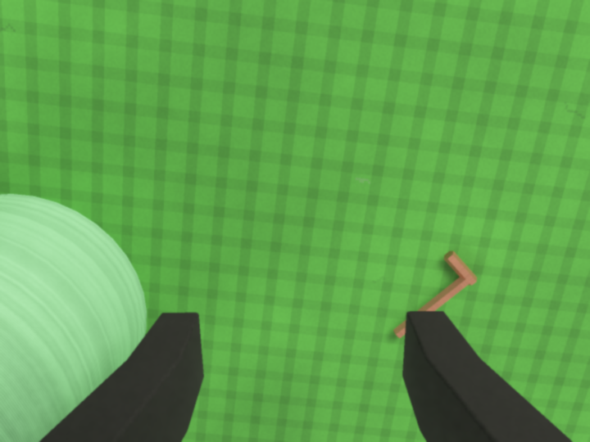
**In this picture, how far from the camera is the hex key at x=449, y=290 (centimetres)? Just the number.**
17.5

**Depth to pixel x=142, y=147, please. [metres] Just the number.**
0.164

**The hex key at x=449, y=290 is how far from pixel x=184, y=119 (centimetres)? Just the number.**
10.7

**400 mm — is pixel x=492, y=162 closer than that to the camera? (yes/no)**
yes

